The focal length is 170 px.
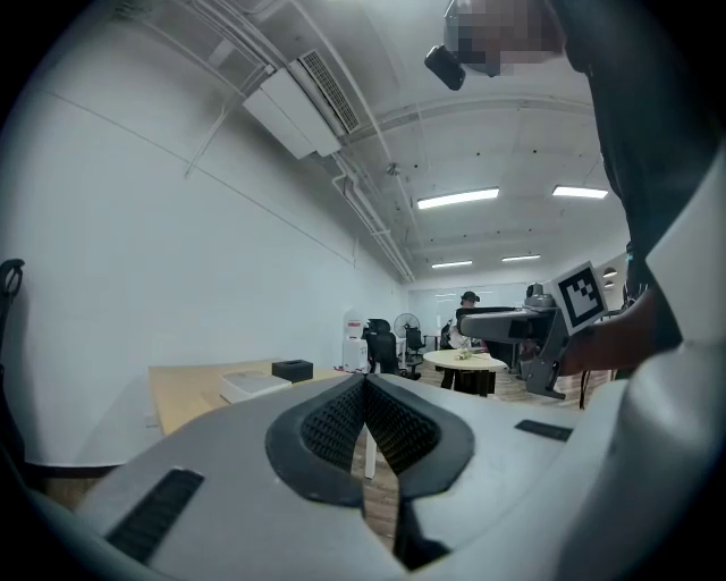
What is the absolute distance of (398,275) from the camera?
19.518 ft

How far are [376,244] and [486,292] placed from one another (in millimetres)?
4099

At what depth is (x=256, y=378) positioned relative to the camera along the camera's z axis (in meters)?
0.594

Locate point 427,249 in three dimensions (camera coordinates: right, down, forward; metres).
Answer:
(2.020, -1.322, 5.215)

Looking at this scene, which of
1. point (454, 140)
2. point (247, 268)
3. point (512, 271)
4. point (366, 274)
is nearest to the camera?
point (247, 268)

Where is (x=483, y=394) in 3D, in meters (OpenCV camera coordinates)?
(1.084, 0.944, 1.222)

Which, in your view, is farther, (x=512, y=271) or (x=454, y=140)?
(x=512, y=271)

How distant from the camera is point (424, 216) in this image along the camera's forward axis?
3836mm

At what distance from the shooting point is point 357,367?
2.272m

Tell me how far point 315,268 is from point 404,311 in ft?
14.537

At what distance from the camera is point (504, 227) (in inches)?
154.10

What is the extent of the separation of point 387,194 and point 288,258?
2.578 meters

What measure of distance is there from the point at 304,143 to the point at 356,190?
83.8cm

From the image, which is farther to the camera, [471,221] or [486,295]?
[486,295]

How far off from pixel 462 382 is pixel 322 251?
2437mm

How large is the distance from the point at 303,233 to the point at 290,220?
21.8cm

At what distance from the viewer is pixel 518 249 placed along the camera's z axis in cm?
460.9

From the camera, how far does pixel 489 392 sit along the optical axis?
1517mm

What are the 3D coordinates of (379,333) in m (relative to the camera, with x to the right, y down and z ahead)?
(0.170, 0.473, 1.850)

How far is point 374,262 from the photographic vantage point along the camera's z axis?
12.938 feet

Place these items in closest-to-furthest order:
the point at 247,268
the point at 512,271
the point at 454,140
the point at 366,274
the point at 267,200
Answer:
1. the point at 247,268
2. the point at 267,200
3. the point at 454,140
4. the point at 366,274
5. the point at 512,271

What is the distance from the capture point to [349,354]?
7.770ft

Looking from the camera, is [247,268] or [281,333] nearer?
[247,268]
